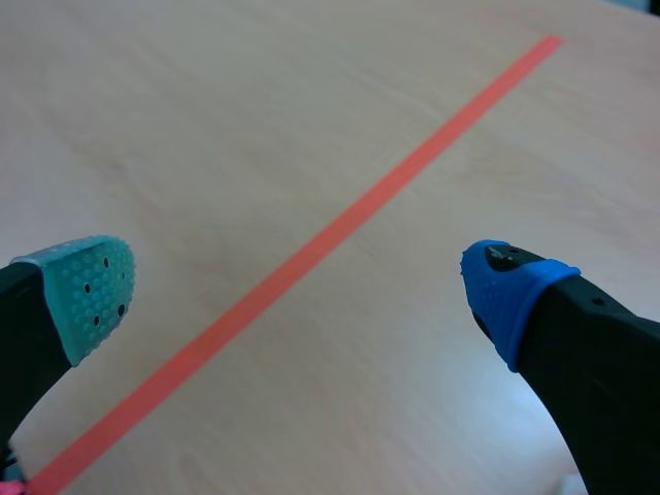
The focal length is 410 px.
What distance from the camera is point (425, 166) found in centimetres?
35.8

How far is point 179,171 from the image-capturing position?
383mm

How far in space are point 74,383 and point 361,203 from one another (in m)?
0.254

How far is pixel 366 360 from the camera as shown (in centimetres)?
27.6

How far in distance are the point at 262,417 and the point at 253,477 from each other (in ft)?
0.116

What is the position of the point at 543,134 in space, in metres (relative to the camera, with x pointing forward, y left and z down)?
(0.363, -0.189, -0.101)

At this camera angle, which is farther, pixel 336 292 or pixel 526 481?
pixel 336 292

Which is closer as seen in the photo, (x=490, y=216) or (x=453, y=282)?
(x=453, y=282)

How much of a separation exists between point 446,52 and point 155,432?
447 millimetres

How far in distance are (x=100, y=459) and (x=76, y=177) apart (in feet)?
0.875

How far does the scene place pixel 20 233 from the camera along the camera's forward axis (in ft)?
1.189

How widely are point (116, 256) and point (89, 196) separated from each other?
332 mm

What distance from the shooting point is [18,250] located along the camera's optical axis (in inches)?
13.93

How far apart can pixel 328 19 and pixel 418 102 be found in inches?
7.39

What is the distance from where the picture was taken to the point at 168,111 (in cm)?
43.0

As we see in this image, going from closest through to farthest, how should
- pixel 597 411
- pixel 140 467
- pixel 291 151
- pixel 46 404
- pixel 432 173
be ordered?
pixel 597 411 < pixel 140 467 < pixel 46 404 < pixel 432 173 < pixel 291 151

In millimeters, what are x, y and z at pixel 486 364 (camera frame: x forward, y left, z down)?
(267, -99, 79)

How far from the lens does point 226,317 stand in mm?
301

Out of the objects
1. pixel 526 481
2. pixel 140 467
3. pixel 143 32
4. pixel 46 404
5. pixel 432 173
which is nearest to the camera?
pixel 526 481

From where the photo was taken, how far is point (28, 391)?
8.1 cm

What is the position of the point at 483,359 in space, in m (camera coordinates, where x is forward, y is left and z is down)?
(0.269, -0.098, 0.076)

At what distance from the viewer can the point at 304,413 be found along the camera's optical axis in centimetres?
26.2

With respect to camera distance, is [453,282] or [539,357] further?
[453,282]
